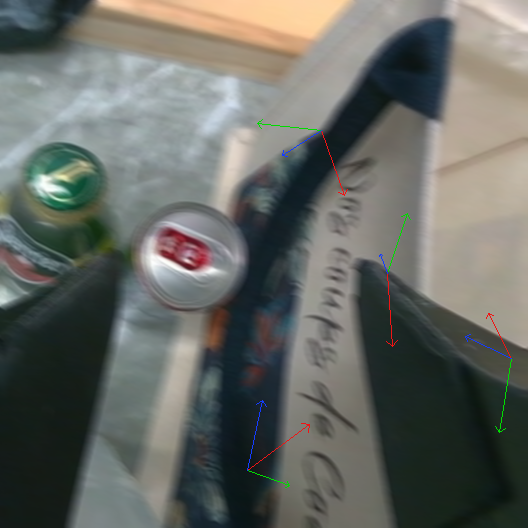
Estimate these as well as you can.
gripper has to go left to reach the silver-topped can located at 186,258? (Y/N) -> Y
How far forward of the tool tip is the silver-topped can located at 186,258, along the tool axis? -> 5.7 centimeters
